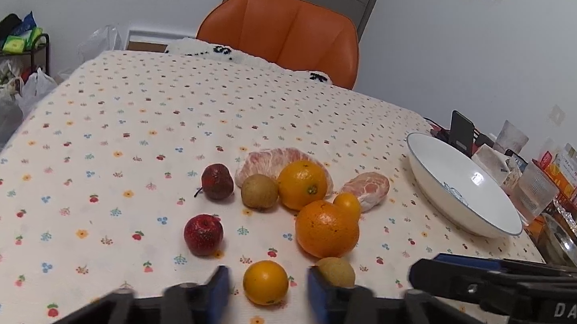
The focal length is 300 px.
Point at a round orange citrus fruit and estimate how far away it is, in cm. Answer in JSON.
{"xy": [325, 232], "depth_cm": 18.7}
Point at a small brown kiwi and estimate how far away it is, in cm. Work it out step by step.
Position in the image: (258, 188)
Endpoints: (240, 191), (277, 191)
Span in the image = 277 − 240 = 37 px
True span ≈ 2.7 cm
Distance from the camera = focal length × true span / span in the image = 300 × 2.7 / 37 = 21.9 cm
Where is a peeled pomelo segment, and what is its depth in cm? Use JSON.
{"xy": [267, 163], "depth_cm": 25.1}
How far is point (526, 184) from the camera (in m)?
0.399
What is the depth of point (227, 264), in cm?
18.1
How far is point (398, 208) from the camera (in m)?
0.291
